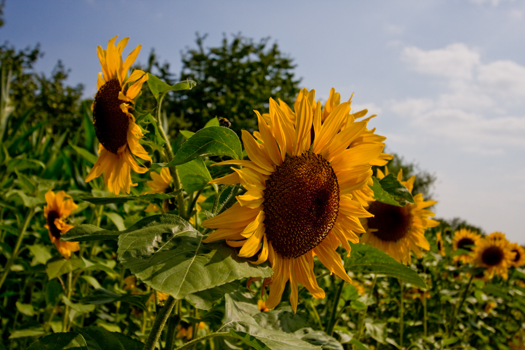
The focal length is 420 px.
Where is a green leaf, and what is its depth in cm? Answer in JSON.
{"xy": [180, 257], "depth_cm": 38.9}
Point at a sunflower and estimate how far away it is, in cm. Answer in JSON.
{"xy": [297, 194], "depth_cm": 49.1}
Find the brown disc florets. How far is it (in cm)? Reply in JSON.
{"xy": [301, 203], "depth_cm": 49.5}
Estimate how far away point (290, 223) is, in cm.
48.3
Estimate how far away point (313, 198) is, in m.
0.51
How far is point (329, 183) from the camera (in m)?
0.53
